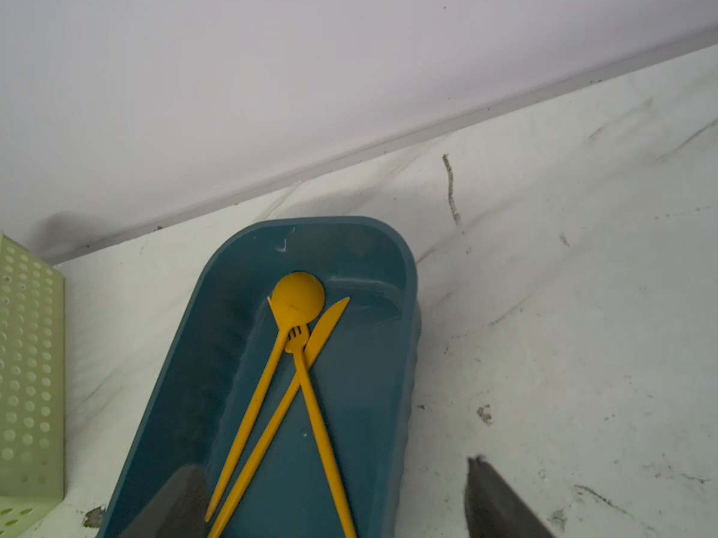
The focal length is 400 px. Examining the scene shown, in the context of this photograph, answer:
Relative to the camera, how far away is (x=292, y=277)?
0.317 metres

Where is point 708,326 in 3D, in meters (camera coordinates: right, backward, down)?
(0.181, -0.228, 0.028)

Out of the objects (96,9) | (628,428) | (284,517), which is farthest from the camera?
(96,9)

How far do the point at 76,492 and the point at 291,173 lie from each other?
33.2cm

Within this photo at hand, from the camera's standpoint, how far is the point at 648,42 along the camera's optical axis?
0.334m

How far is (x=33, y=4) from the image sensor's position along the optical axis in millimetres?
284

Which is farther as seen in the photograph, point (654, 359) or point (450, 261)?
point (450, 261)

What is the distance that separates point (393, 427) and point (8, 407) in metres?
0.329

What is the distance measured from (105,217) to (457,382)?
0.458m

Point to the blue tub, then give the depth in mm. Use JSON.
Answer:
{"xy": [197, 342], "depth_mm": 289}

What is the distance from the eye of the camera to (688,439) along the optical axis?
211 millimetres

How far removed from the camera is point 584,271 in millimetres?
262

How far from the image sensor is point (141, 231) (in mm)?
481

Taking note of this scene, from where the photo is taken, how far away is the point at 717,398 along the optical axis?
21.4 centimetres

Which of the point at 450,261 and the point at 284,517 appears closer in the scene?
the point at 284,517

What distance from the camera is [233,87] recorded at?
1.145 feet

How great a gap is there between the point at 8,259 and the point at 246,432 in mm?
334

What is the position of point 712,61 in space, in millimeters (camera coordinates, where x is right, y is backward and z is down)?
(244, -296, -136)

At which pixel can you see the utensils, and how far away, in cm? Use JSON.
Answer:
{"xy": [297, 379], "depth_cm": 29.1}
